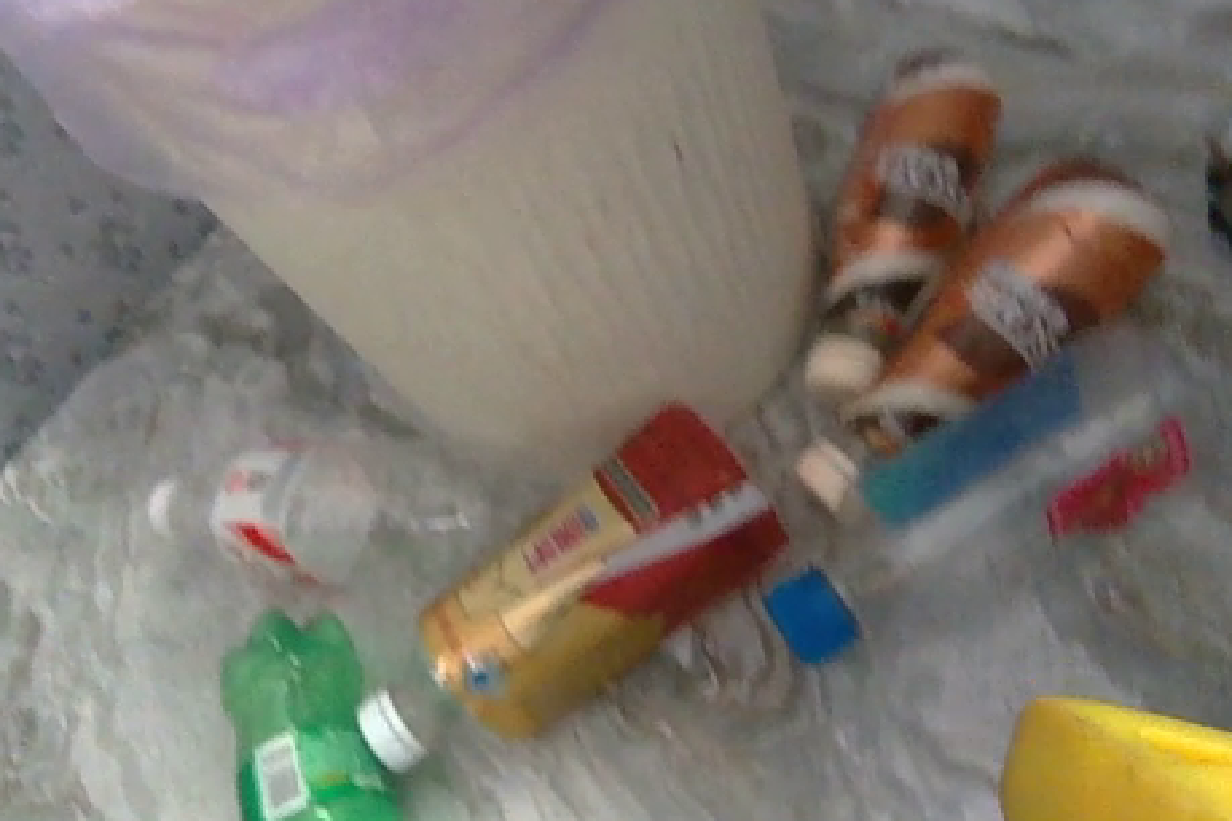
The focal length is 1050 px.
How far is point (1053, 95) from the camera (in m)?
0.51
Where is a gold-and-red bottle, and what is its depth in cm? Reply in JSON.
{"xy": [597, 580], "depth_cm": 38.9}
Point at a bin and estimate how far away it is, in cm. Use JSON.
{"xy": [425, 122], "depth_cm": 31.8}
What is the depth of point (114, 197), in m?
0.81
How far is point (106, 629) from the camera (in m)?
0.60
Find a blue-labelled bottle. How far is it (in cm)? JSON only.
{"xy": [972, 454], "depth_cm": 36.2}
